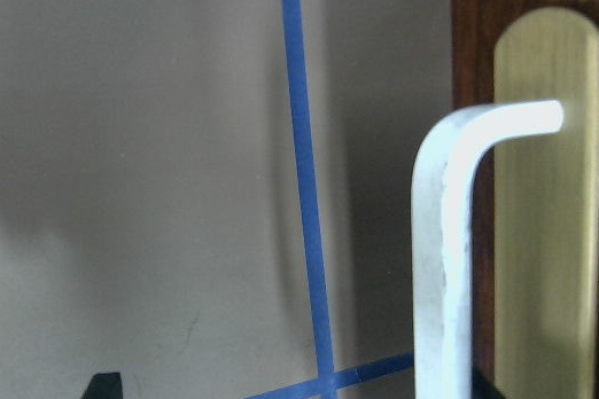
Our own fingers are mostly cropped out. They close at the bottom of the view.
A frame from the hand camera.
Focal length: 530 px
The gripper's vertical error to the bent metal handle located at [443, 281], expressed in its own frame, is 39 millimeters up.
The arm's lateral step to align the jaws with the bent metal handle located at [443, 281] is 37 millimeters right.
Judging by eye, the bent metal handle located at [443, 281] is 129 millimeters from the camera.
